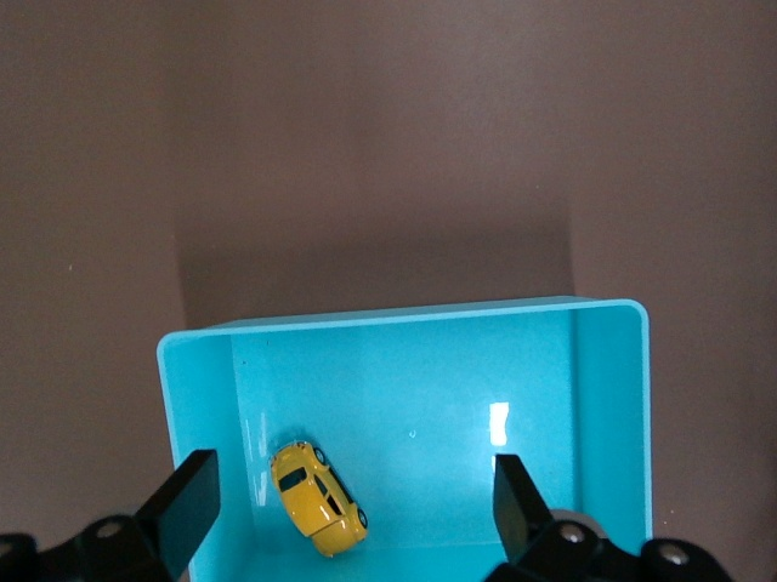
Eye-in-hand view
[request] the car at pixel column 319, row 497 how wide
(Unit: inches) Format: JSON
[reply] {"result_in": 1.9}
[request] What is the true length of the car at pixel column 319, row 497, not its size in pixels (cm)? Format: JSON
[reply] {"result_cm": 10.1}
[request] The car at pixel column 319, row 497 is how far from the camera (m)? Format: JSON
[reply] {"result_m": 0.381}
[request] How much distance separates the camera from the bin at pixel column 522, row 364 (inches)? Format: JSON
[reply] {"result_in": 15.9}
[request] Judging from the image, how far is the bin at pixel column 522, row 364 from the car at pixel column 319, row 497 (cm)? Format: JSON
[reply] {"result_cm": 20.2}
